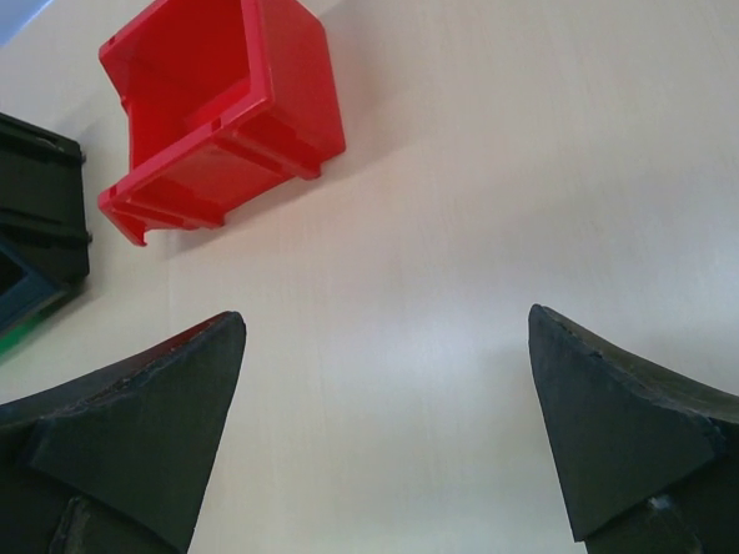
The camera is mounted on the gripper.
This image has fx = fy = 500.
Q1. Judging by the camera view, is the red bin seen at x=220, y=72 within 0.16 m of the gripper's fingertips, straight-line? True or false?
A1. false

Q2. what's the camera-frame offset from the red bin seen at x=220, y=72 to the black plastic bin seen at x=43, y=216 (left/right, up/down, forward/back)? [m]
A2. 0.167 left, 0.099 down, 0.051 forward

